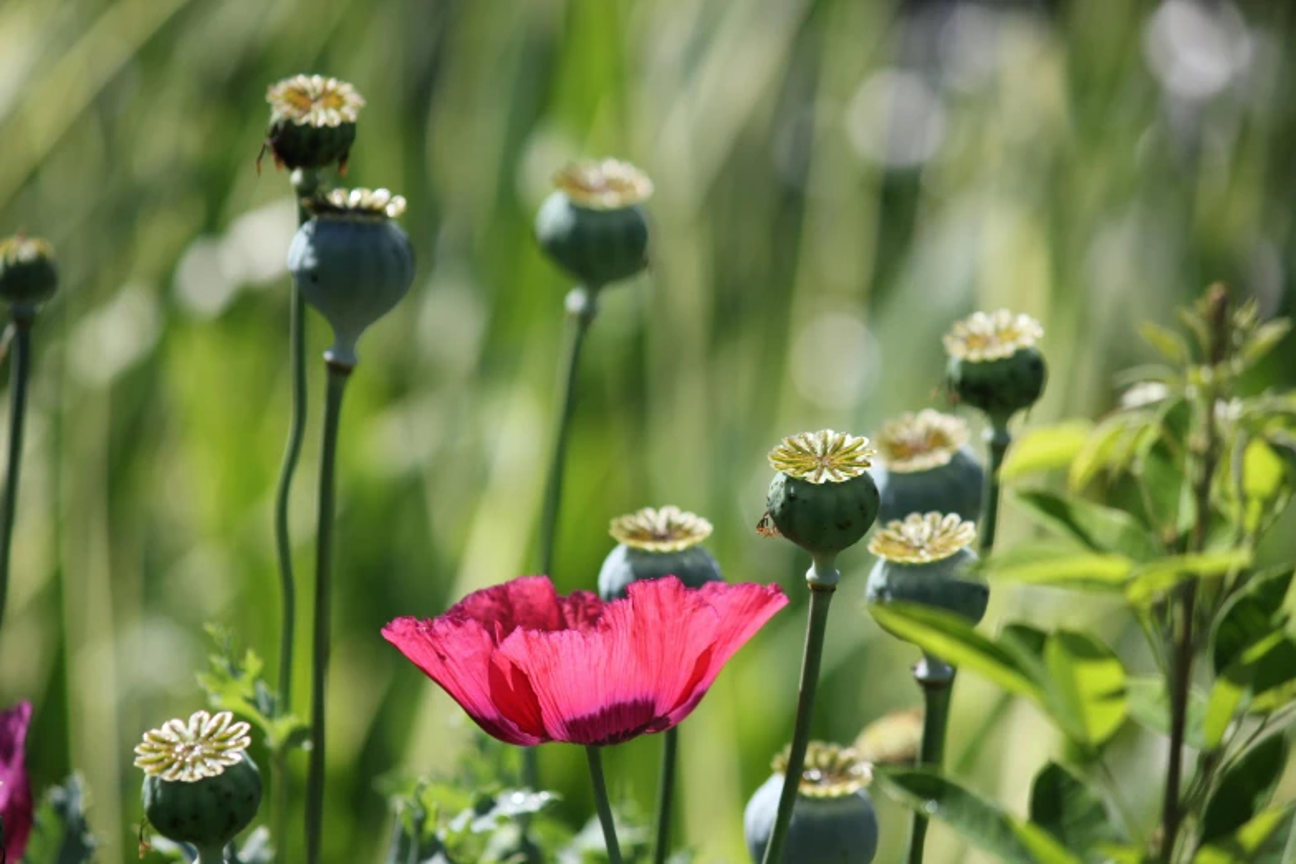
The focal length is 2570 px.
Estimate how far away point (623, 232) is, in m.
0.804
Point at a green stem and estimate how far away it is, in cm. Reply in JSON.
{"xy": [290, 467], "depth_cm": 72.0}
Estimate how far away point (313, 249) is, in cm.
67.3
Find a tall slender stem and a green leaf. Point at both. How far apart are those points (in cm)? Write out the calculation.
Tall slender stem: pixel (566, 406), depth ~ 78.7 cm
Green leaf: pixel (960, 646), depth ~ 55.1 cm
Difference across the image ~ 10.7 cm
Depth difference = 78.7 - 55.1 = 23.6 cm
Total distance = sqrt(difference across the image**2 + depth difference**2) = sqrt(10.7**2 + 23.6**2) = 25.9 cm
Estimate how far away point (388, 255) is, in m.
0.676
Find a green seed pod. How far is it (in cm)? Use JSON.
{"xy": [353, 264], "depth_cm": 67.0}
